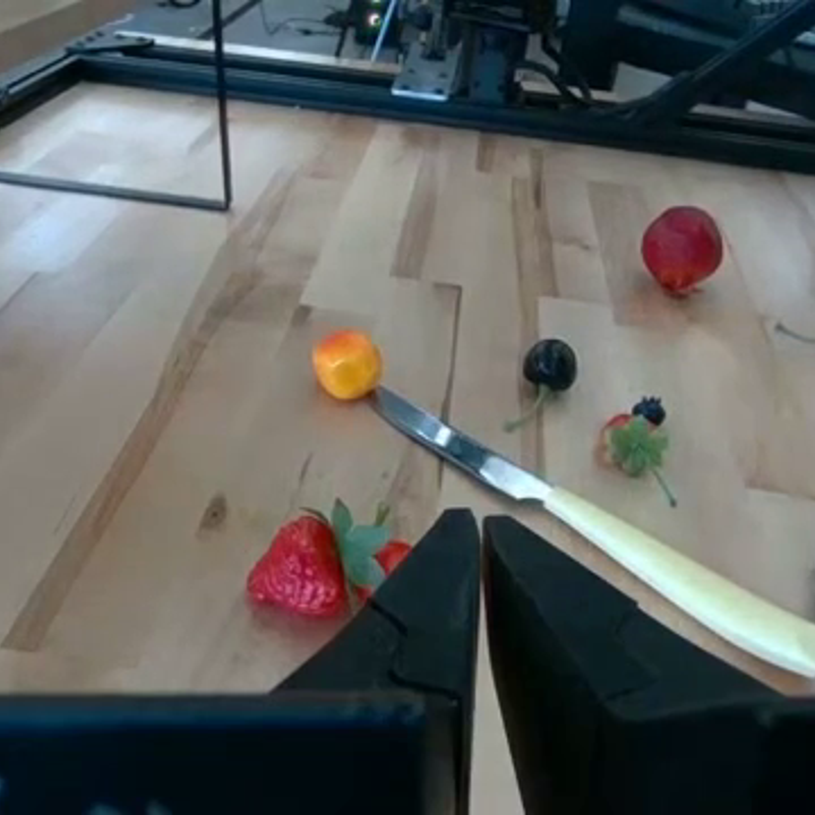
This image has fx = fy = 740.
1. Which is more compact in actual size, the strawberry at pixel (295, 580) or the larger red ball at pixel (682, 247)?
[1] the larger red ball [2] the strawberry
2
2. right or left: where does the strawberry at pixel (295, 580) have to go to get to the larger red ball at pixel (682, 247)?
[1] left [2] right
2
3. Using the larger red ball at pixel (682, 247) as the origin, is the strawberry at pixel (295, 580) up or down along the image's vertical axis?
[1] down [2] up
1
